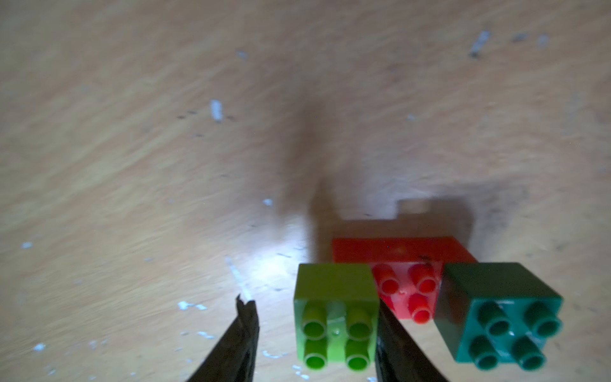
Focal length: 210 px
- If the lime square brick at (336,301) started tipping sideways toward the dark green brick at (497,321), which side of the lime square brick at (336,301), left or right as the camera sees it, would need a brace?
- Right.
- Reading the image from right to left, which do you come to first, the dark green brick at (497,321) or the lime square brick at (336,301)?
- The dark green brick.
